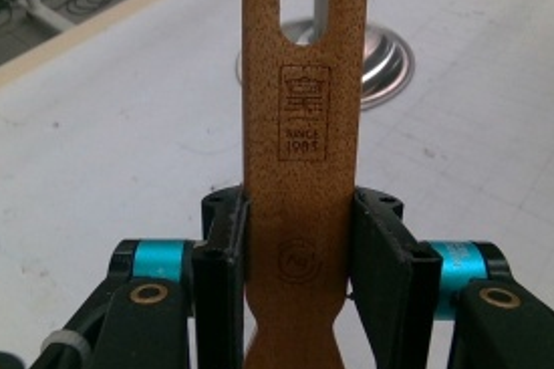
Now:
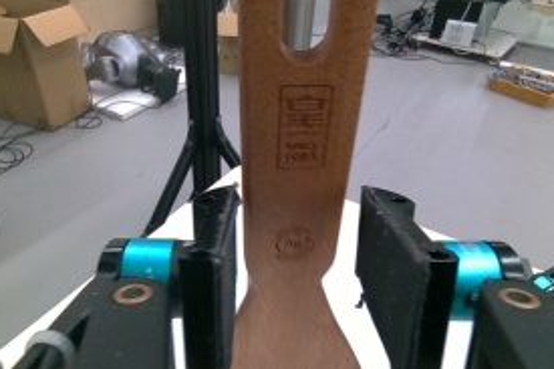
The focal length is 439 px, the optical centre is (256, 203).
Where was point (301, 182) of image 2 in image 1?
moved
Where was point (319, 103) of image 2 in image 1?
moved
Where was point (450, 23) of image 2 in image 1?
out of view
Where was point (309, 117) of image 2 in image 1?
moved
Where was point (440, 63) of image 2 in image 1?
out of view
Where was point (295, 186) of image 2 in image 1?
moved
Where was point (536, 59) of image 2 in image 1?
out of view
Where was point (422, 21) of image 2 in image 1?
out of view
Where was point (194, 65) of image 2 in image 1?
out of view
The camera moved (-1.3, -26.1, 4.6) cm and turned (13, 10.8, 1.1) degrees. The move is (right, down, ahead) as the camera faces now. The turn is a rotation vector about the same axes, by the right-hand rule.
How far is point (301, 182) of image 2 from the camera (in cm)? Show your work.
Match in image 1: it moved, so can't triangulate
Estimated depth: about 9.8 cm
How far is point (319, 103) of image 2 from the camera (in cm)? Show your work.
Match in image 1: it moved, so can't triangulate
Estimated depth: about 9.2 cm
